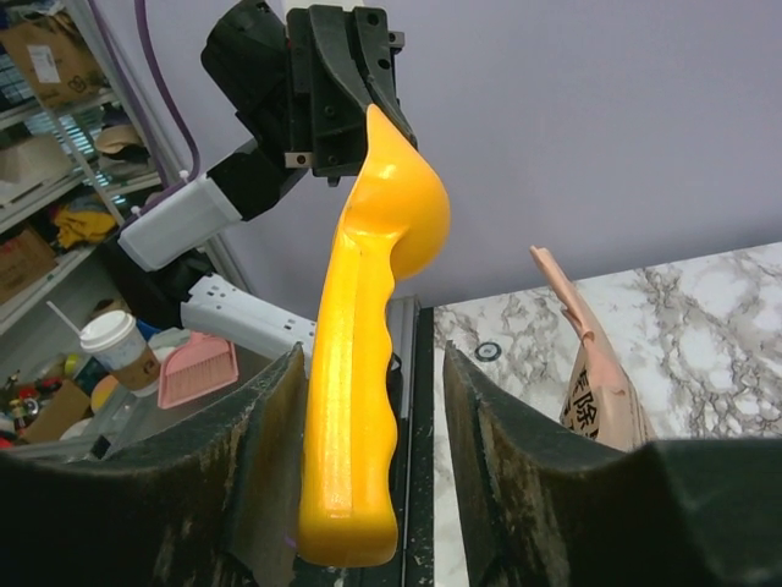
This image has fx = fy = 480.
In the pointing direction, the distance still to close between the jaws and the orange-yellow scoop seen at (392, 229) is 5.6cm.
